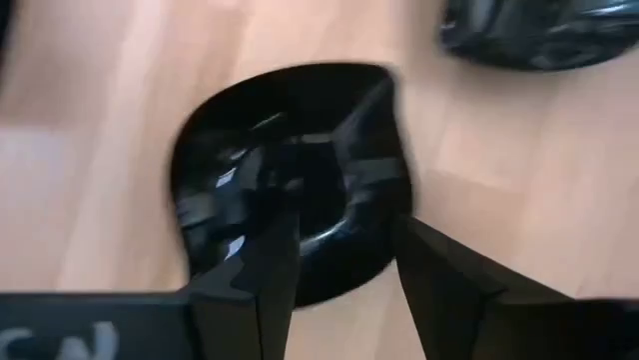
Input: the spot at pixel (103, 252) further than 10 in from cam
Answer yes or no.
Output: No.
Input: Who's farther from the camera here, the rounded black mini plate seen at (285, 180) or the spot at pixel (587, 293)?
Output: The spot at pixel (587, 293) is further away.
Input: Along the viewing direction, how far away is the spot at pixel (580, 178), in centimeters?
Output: Close to 15.6 cm.
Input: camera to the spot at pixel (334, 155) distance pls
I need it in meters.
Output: Roughly 0.132 m.
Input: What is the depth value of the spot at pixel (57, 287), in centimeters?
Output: Maybe 14.3 cm.
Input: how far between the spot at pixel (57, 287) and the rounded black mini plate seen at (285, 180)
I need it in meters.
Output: Estimated: 0.113 m.
